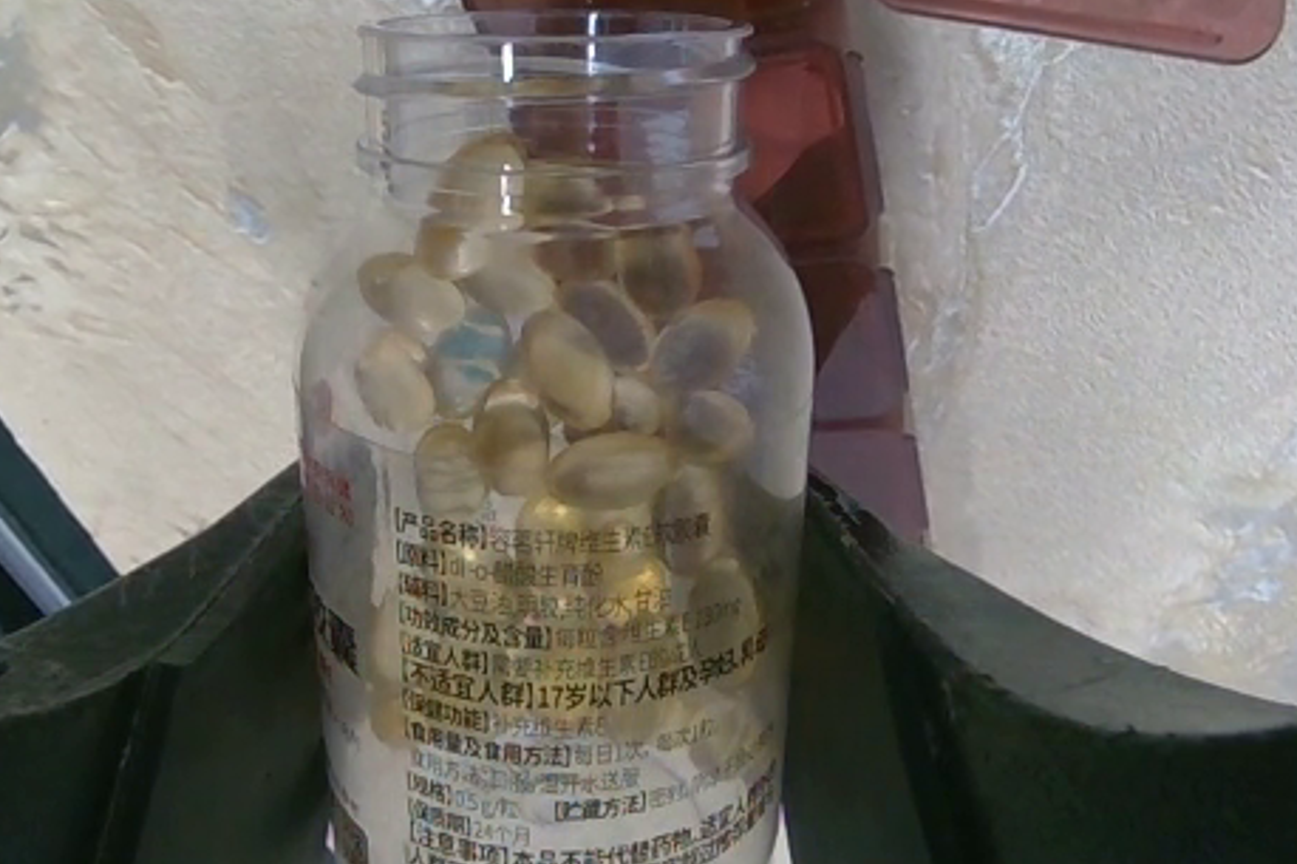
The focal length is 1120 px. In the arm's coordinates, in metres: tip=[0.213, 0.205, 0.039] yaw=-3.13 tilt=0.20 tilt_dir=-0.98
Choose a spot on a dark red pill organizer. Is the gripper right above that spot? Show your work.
Dark red pill organizer: pixel (808, 128)
Where the gripper would land: (558, 465)
Offset right in the picture ≈ 0.028 m
Offset up in the picture ≈ 0.049 m
Picture right, in the arm's axes = (cos(yaw), sin(yaw)) = (cos(-3.13), sin(-3.13)) = (-1.000, -0.012)
Picture up, in the arm's axes = (-sin(yaw), cos(yaw)) = (0.012, -1.000)
Move = offset right * picture right + offset up * picture up = 0.028 * (-1.000, -0.012) + 0.049 * (0.012, -1.000) = (-0.027, -0.049) m
Goal = tip + move = (0.213, 0.205) + (-0.027, -0.049) = (0.186, 0.156) m
Distance to move = sqrt((-0.027)^2 + (-0.049)^2) = 0.056 m
Lined up (within 0.02 m)? 0.056 >= 0.02, so no
